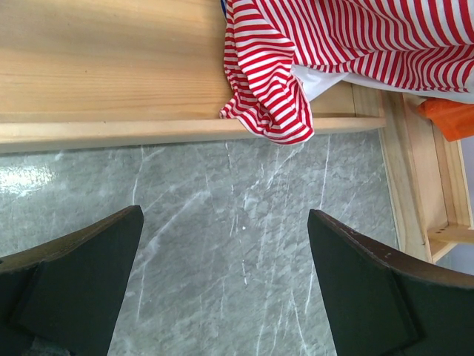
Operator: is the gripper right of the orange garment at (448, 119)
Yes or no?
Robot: no
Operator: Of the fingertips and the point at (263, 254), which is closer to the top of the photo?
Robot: the fingertips
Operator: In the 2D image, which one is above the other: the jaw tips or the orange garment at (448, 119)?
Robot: the orange garment at (448, 119)
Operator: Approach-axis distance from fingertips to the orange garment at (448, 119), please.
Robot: ~245 millimeters
